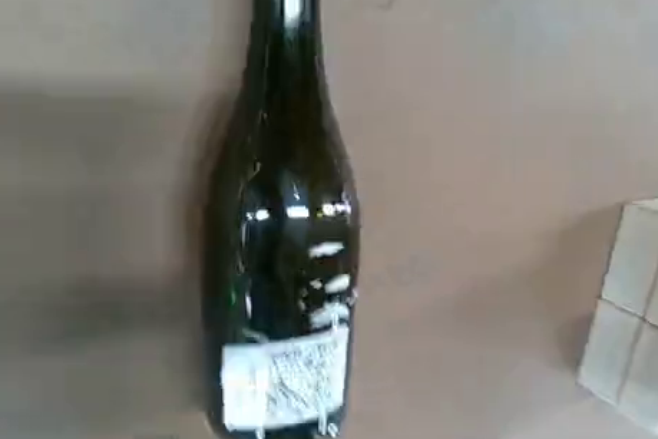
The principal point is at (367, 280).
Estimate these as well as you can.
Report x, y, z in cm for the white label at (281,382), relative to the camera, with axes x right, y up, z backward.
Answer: (-4.3, -5.2, -28.2)
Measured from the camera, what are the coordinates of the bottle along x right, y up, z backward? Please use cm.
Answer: (-4.0, 2.9, -26.1)
